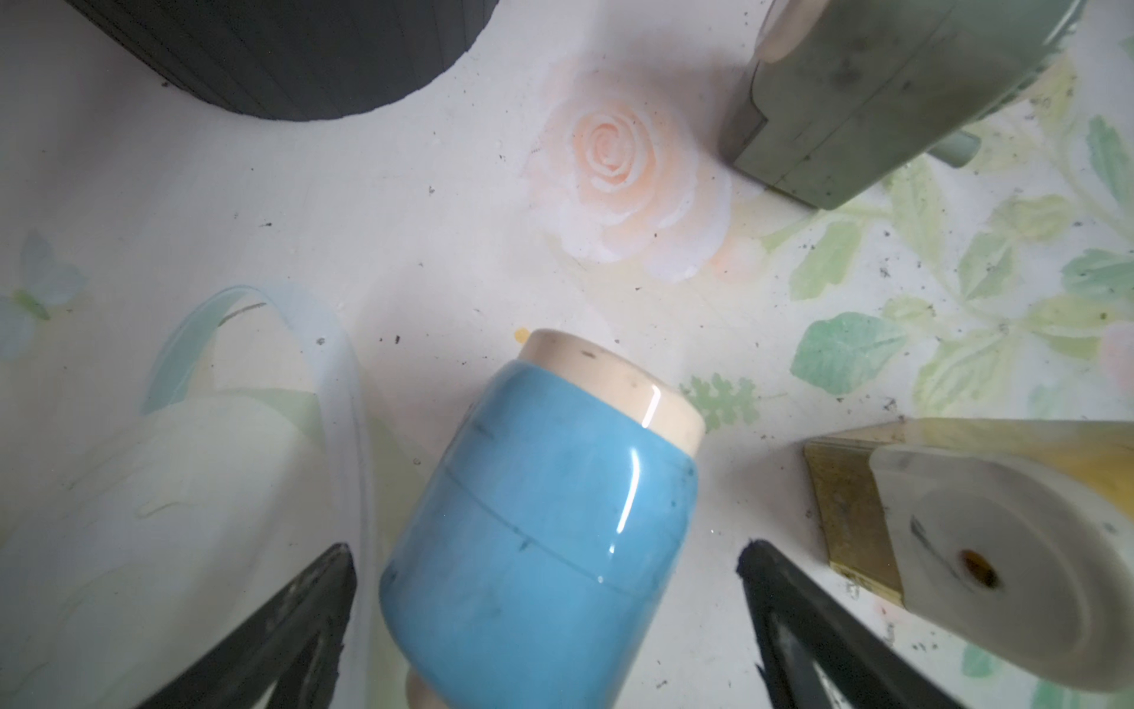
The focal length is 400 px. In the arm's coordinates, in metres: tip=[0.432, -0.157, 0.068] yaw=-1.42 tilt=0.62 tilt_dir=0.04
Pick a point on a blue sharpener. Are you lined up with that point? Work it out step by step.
Blue sharpener: at (539, 522)
Going straight down, the gripper lands at: (555, 568)
Error right in the image: about -0.005 m
Error up in the image: about 0.017 m
Image right, in the arm's axes = (cos(yaw), sin(yaw)) = (cos(-1.42), sin(-1.42)) = (0.150, -0.989)
Image up, in the arm's axes = (-sin(yaw), cos(yaw)) = (0.989, 0.150)
Move = error right * image right + error up * image up = -0.005 * (0.150, -0.989) + 0.017 * (0.989, 0.150) = (0.016, 0.007) m
Goal = tip + move = (0.432, -0.157) + (0.016, 0.007) = (0.448, -0.150) m
Length of the move = sqrt(0.016^2 + 0.007^2) = 0.017 m
Lined up (within 0.02 m)? 0.017 < 0.02, so yes
